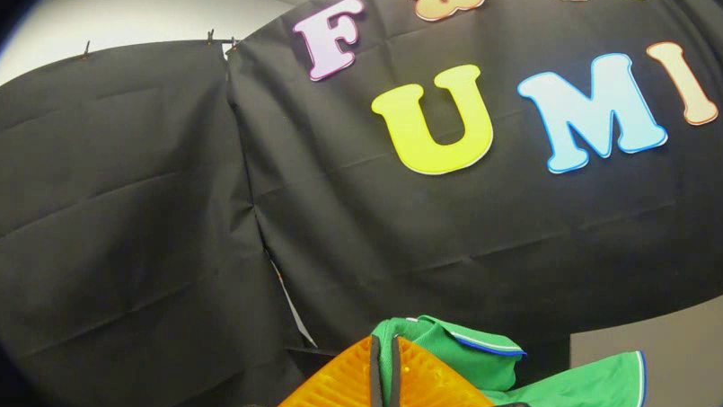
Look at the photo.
Query: Distance of the spot at pixel [333, 126] from the lens?
Result: 86.9 centimetres
Query: what depth is the spot at pixel [605, 326] at
Result: 57.8 centimetres
Query: Which is nearest the camera out of the spot at pixel [515, 91] and the spot at pixel [348, 331]?
Result: the spot at pixel [515, 91]
